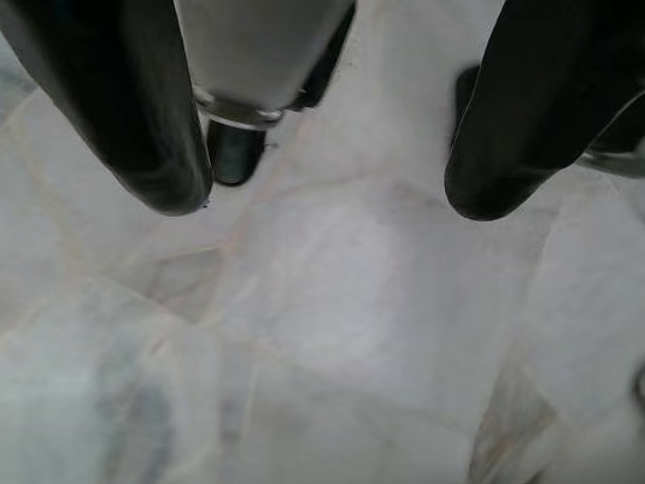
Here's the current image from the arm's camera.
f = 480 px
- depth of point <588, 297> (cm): 72.7
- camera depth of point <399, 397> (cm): 66.8
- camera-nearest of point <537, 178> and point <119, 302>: point <537, 178>
